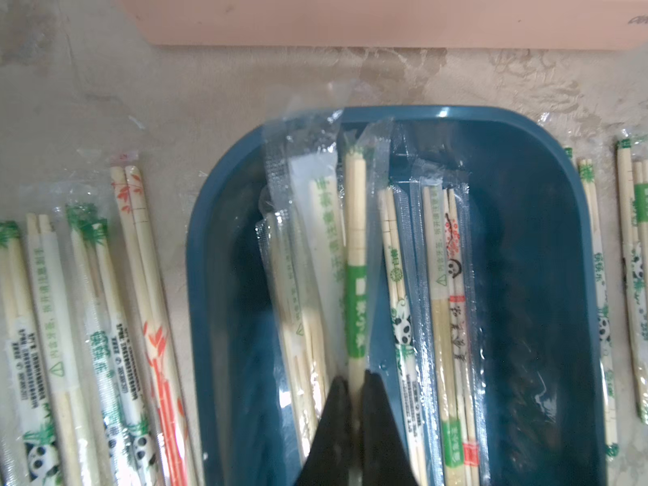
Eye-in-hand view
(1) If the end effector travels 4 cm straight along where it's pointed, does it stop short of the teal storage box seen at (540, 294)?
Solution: Yes
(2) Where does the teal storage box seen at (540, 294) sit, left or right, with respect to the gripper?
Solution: Hmm, right.
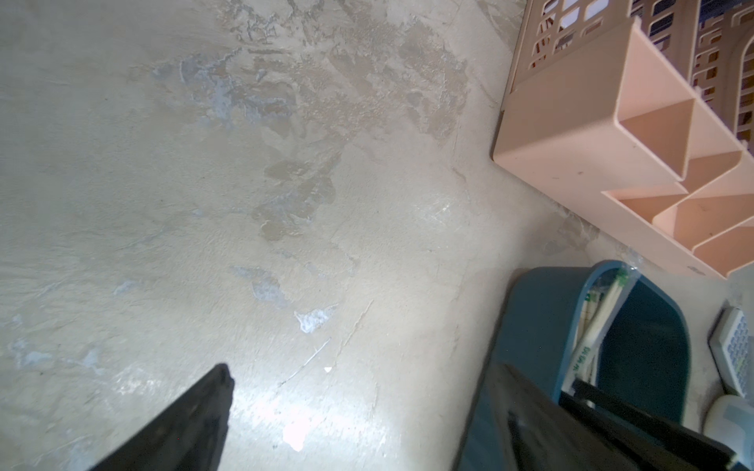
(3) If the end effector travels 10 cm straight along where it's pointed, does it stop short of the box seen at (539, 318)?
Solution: No
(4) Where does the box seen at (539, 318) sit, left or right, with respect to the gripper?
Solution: Hmm, right.
